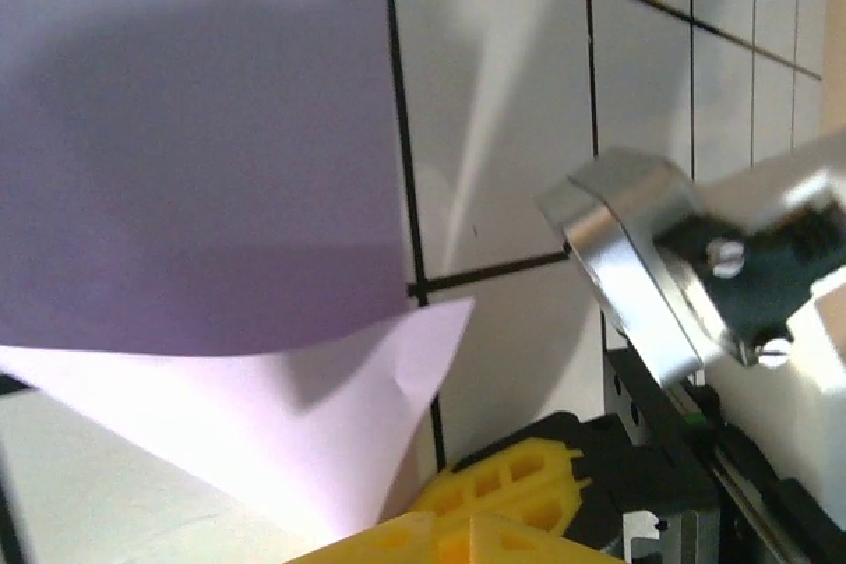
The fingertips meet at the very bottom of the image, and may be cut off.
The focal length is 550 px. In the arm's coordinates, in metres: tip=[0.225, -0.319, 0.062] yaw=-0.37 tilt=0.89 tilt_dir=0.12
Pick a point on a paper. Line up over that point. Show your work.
Paper: at (302, 433)
Where the gripper would land: (289, 472)
Gap right in the picture ≈ 0.003 m
Gap up in the picture ≈ 0.009 m
Picture right, in the arm's axes = (cos(yaw), sin(yaw)) = (cos(-0.37), sin(-0.37)) = (0.932, -0.362)
Picture up, in the arm's axes = (-sin(yaw), cos(yaw)) = (0.362, 0.932)
Move = gap right × picture right + gap up × picture up = 0.003 × (0.932, -0.362) + 0.009 × (0.362, 0.932) = (0.006, 0.007) m
Target = tip + move = (0.225, -0.319) + (0.006, 0.007) = (0.231, -0.312) m
Distance to move = √(0.006² + 0.007²) = 0.009 m
Lined up to begin with (within 0.02 m)? 0.009 < 0.02, so yes
